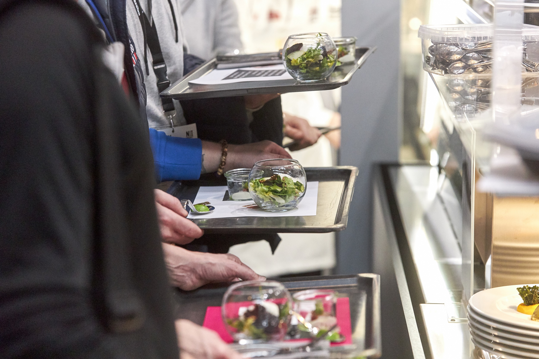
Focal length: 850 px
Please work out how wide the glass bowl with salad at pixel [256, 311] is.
0.1 m wide.
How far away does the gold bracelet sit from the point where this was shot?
Close to 1.7 m.
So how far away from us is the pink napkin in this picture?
Maybe 1.3 m.
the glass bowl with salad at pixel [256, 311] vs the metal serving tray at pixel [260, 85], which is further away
The metal serving tray is farther.
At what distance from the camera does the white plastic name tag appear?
Somewhere near 1.7 m.
